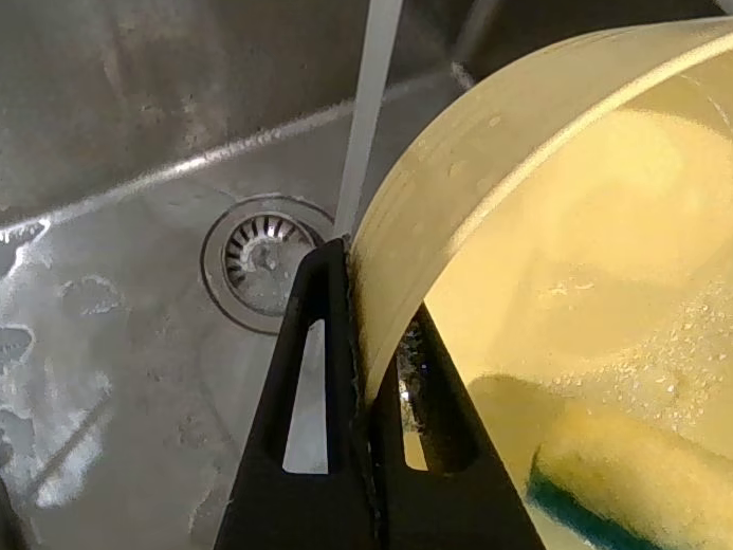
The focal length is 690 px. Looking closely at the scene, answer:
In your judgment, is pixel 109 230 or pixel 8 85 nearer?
pixel 8 85

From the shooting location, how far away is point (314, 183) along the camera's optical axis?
0.556 metres

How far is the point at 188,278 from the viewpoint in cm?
50.4

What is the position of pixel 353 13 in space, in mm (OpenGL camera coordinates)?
(-10, 186, -496)

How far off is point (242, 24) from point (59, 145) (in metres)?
0.147

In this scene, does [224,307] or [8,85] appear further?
[224,307]

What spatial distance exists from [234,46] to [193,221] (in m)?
0.136

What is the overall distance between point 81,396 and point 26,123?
0.608 feet

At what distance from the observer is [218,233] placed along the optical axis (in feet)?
1.714

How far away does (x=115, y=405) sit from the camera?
0.457 meters

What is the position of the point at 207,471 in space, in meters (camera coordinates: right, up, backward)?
(-0.107, -0.133, -0.452)

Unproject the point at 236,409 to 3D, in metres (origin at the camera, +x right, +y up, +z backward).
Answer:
(-0.091, -0.095, -0.473)

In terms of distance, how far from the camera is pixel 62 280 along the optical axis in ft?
1.582

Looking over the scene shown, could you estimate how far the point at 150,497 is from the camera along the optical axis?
0.438 metres

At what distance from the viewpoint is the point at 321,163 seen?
56.5cm

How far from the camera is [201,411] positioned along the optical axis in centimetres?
46.7

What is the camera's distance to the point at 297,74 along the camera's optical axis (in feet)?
1.708

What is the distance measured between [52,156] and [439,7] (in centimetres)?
31.2

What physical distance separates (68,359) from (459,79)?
40.2 centimetres

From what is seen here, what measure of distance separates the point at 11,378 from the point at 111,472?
0.097 m
